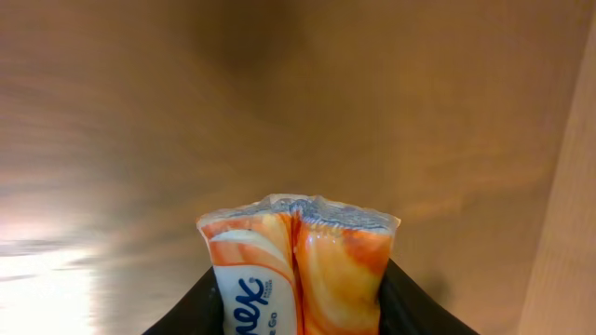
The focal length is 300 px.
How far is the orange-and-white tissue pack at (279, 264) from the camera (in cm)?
7.5
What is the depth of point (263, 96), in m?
0.207
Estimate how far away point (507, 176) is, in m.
0.353
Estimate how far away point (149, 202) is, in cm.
18.8
